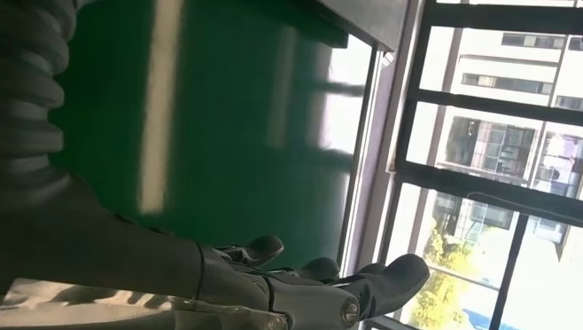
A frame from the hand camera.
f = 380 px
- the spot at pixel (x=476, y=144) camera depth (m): 2.16
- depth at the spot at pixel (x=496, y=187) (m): 2.08
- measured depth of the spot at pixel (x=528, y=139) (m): 1.99
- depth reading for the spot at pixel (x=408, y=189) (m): 2.40
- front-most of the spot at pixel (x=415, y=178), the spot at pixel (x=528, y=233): spot at pixel (x=528, y=233)
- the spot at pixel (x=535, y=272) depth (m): 1.98
